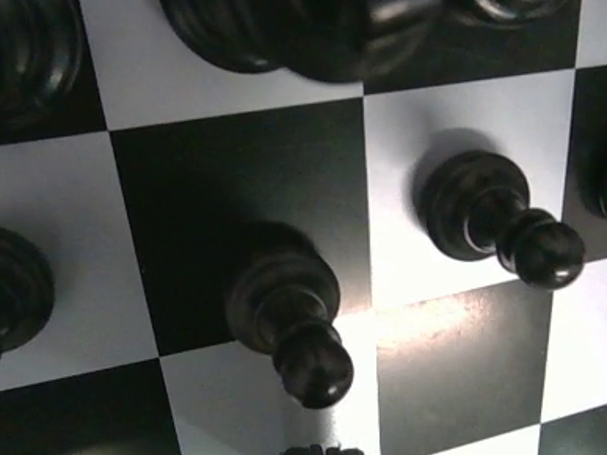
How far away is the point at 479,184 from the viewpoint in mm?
81

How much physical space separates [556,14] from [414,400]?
0.201 ft

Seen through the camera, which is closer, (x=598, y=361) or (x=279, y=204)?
(x=279, y=204)

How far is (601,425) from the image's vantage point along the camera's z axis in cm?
11.4

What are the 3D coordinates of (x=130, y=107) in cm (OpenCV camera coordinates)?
(-2.0, -1.4, 7.3)

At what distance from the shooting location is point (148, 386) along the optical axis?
0.086m

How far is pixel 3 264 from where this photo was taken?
0.069m

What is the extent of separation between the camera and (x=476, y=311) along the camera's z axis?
0.315ft

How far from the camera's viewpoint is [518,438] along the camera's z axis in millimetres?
109

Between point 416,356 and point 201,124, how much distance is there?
1.94 inches

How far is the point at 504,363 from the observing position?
0.102 m

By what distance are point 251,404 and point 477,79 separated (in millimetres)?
56

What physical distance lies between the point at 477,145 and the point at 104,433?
0.219ft

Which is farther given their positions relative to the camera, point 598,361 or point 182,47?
point 598,361

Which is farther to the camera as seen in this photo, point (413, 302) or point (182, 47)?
point (413, 302)

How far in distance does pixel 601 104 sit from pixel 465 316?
3.7 cm

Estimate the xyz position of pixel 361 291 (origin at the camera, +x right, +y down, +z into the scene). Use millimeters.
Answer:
(9, 9, 89)

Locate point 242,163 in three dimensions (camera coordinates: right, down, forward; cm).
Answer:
(-0.8, -0.8, 7.8)

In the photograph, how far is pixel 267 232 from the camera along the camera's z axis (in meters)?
0.082

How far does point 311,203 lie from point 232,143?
13 mm

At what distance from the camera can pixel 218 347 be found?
3.40 inches
